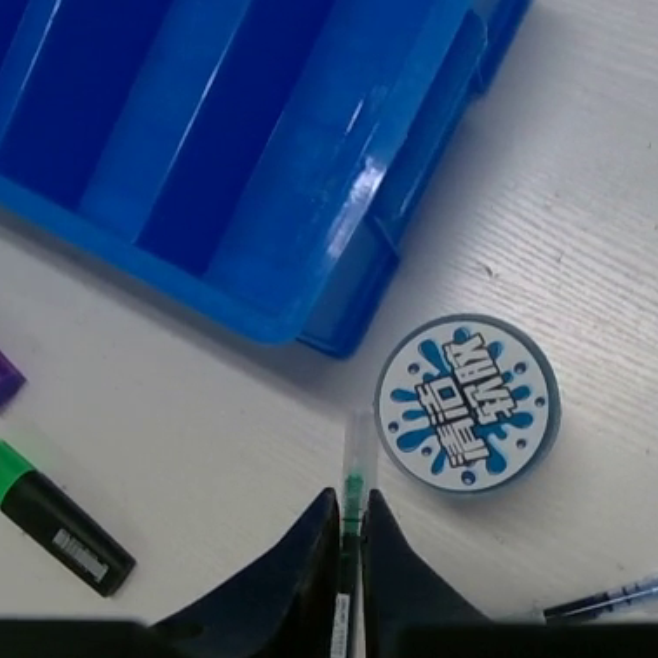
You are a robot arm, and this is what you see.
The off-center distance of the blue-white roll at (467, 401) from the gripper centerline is 0.036 metres to the right.
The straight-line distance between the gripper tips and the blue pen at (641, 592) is 0.182 metres.
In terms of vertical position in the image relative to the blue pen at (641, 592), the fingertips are further up.
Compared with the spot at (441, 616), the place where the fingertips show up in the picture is higher.
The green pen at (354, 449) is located 0.165 metres from the end effector's fingertips.
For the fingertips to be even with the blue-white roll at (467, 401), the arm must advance 0.073 metres.
